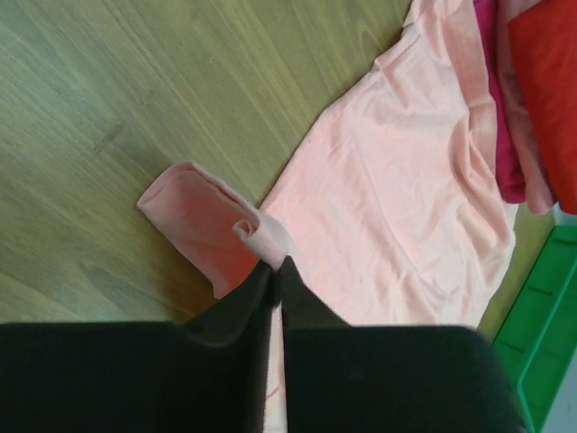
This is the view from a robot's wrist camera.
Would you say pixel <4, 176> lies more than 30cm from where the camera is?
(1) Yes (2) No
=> 2
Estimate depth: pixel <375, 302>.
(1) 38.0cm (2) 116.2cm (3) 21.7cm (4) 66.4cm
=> 1
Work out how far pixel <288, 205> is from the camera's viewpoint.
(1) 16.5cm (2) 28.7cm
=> 2
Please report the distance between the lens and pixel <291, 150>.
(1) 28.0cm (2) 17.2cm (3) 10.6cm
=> 1
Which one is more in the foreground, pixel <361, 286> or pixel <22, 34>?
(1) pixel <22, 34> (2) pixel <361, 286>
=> 1
